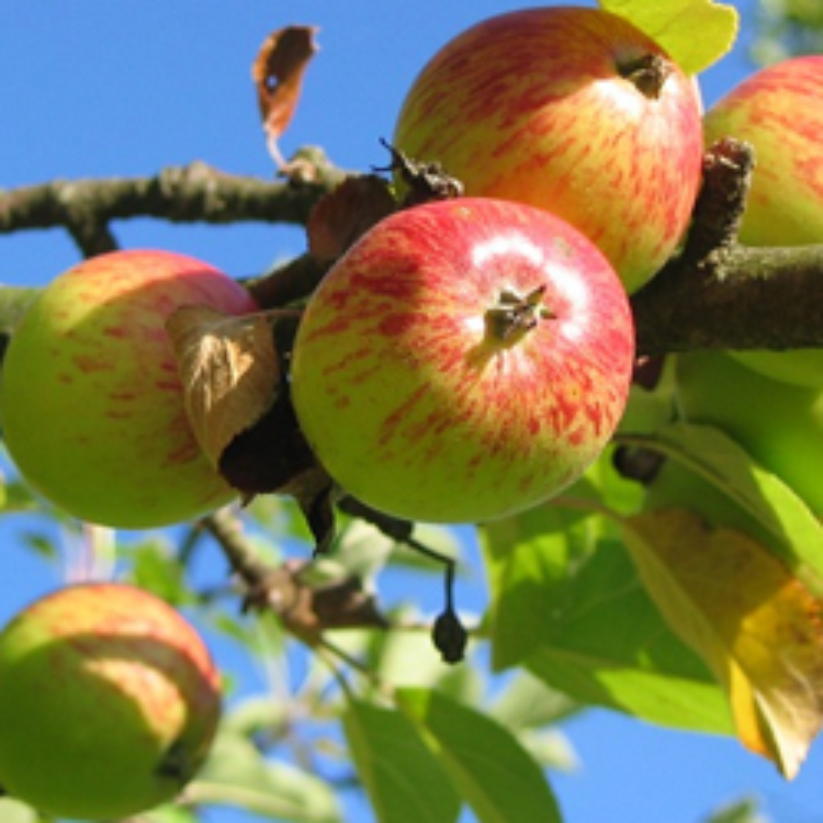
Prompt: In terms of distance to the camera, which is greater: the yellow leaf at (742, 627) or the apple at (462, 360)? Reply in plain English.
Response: The yellow leaf is more distant.

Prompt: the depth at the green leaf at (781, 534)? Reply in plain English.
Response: The camera is 22.2 inches from the green leaf at (781, 534).

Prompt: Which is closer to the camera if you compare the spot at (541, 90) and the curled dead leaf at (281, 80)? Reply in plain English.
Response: The spot at (541, 90).

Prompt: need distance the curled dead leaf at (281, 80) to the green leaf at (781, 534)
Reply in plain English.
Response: Somewhere around 6.0 inches.

